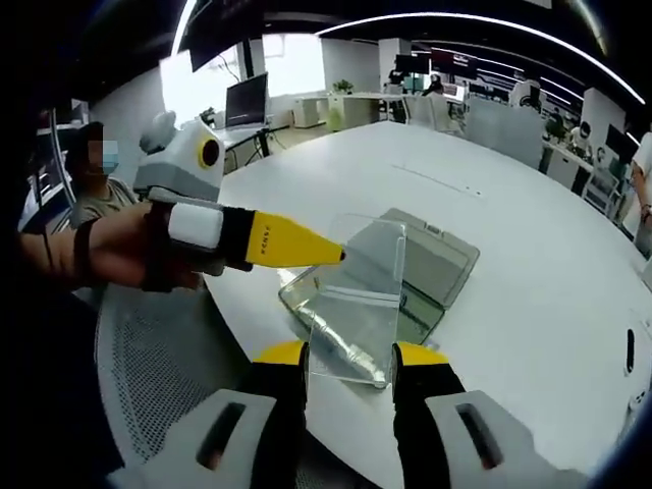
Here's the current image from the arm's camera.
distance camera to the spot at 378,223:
14.8 centimetres
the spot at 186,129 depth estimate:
11.1 centimetres
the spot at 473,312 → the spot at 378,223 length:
21.6 centimetres
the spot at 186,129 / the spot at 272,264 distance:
12.6 centimetres
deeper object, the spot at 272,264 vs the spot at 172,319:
the spot at 172,319
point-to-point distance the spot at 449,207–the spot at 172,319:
54.3 centimetres
